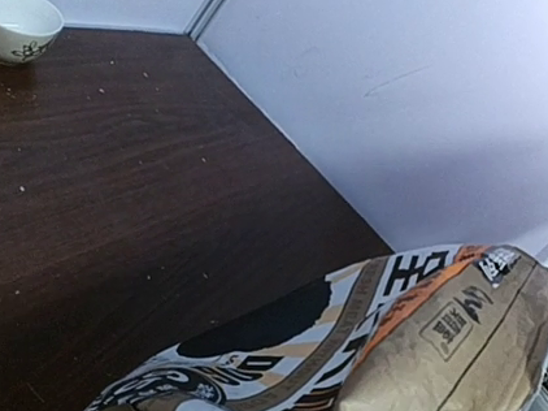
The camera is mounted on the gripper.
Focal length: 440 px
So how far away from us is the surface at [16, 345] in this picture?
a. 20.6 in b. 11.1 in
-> b
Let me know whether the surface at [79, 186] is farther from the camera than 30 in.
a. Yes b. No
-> b
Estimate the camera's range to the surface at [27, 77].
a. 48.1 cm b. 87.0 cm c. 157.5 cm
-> a
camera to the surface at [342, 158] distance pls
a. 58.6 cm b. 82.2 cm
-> b
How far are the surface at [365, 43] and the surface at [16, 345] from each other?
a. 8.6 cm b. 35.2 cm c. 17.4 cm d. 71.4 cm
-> d
